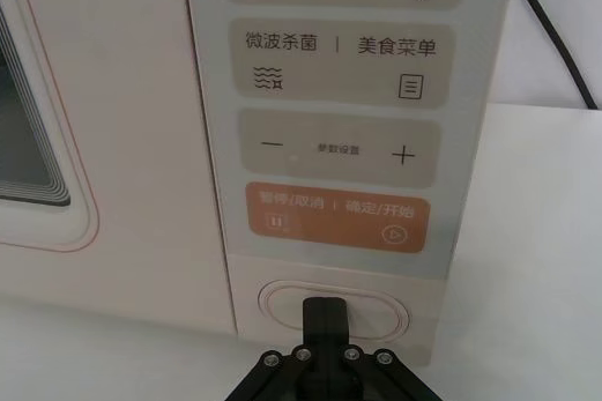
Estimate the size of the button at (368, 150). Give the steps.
Actual size ≈ 5.9 cm
Endpoints: (242, 142), (437, 155)
Size in the image = √((437 − 242)² + (155 − 142)²) = 195 px
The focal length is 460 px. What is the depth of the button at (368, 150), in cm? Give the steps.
Distance = focal length × actual size / size in the image = 460 × 5.9 / 195 = 13.9 cm
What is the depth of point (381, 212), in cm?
14.6
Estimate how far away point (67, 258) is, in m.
0.190
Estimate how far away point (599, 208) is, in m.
0.287
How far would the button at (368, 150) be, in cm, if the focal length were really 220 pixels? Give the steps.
Distance = focal length × actual size / size in the image = 220 × 5.9 / 195 = 6.7 cm
